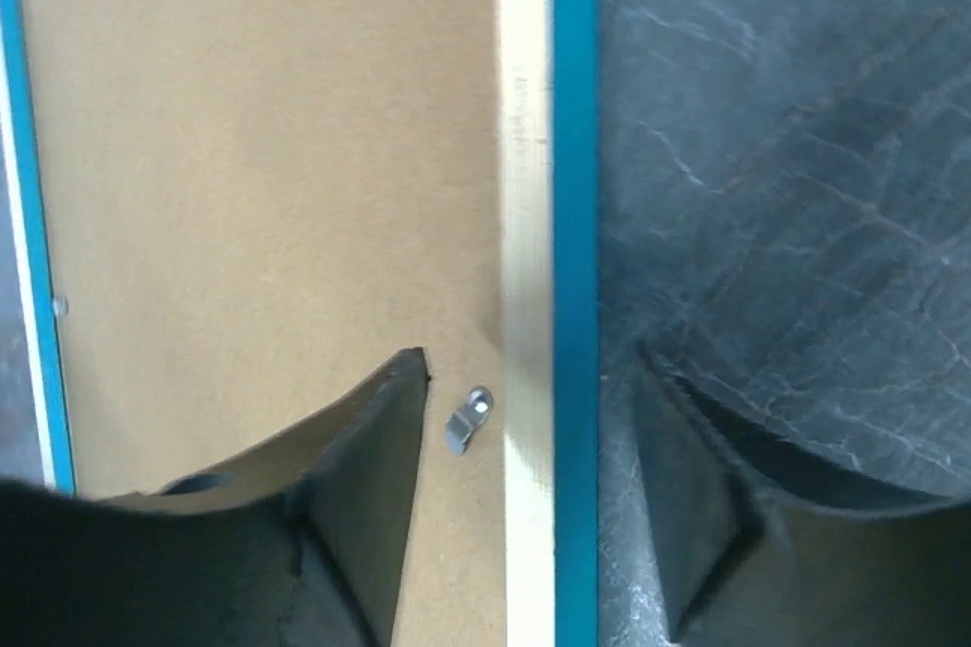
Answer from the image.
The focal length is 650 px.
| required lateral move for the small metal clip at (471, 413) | Left. |
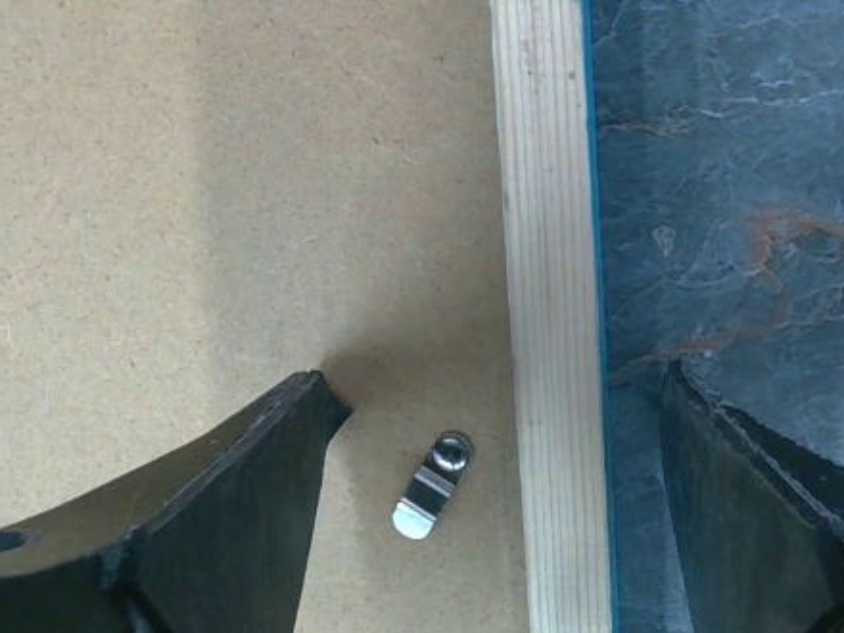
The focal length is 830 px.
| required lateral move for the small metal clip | Left. |
